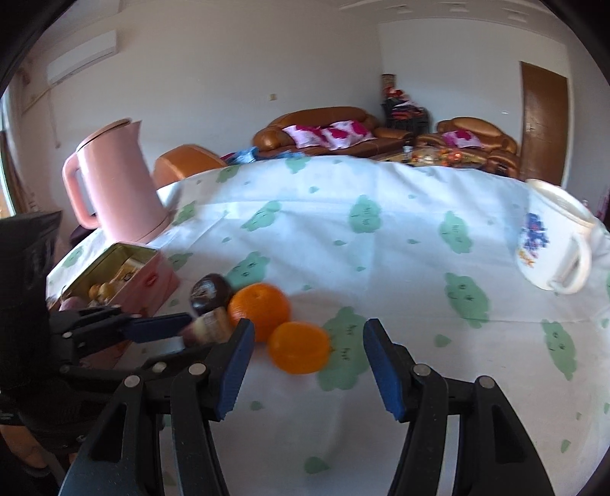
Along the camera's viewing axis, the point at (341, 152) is 2.207 metres out.
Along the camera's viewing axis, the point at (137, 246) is 0.243 metres out.
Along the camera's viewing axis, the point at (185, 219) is 0.381 metres out.
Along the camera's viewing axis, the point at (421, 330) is 0.158 metres out.
